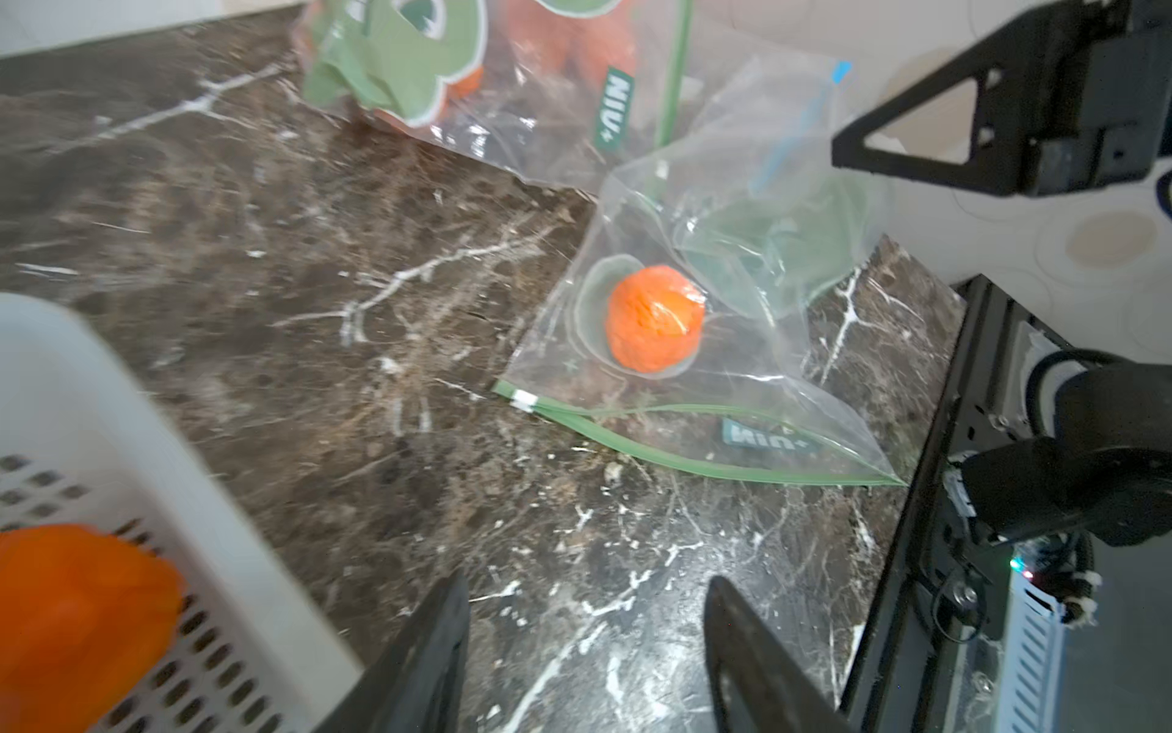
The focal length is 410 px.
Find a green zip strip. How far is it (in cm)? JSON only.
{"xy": [575, 418], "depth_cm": 28.7}
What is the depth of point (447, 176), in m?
0.36
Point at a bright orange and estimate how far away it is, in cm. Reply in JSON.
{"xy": [657, 301], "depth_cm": 27.7}
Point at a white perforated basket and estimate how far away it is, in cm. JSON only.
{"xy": [258, 667], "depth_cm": 18.7}
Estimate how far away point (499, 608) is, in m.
0.23
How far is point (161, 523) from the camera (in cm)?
20.3
